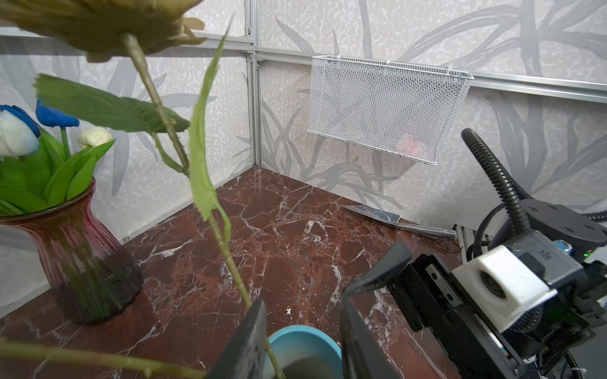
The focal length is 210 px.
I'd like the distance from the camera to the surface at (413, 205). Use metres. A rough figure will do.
0.68
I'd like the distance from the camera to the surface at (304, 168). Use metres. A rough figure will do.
0.81
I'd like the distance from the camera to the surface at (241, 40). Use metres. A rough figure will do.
0.63
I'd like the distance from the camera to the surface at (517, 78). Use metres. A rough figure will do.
0.44
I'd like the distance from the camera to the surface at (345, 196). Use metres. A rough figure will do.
0.78
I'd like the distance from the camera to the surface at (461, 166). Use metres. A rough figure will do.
0.57
